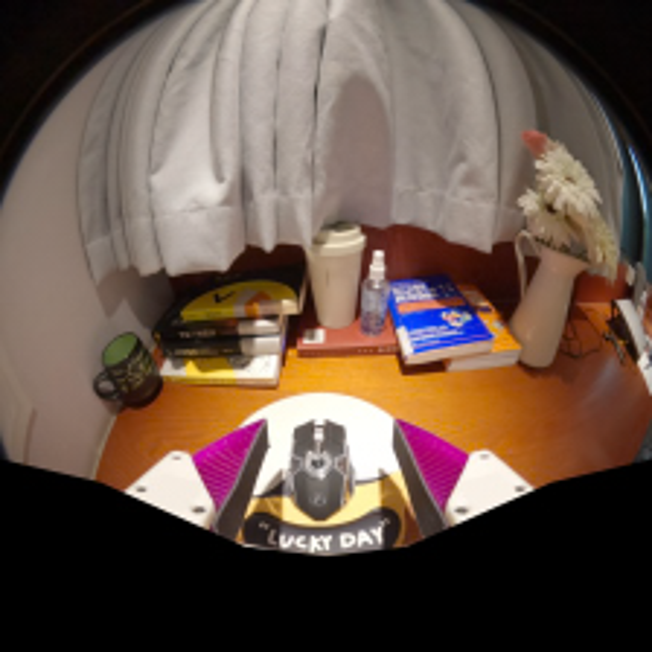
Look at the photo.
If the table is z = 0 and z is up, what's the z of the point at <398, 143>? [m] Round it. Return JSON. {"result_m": 0.33}
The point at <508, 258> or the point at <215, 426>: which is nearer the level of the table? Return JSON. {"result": "point at <215, 426>"}
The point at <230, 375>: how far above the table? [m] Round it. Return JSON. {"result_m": 0.02}
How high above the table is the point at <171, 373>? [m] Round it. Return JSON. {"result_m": 0.02}
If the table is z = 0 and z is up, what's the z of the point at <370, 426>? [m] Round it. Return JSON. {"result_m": 0.00}
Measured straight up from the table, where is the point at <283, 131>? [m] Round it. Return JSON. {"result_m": 0.33}
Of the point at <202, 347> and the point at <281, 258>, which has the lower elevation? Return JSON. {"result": "point at <202, 347>"}
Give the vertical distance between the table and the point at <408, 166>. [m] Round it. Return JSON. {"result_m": 0.29}
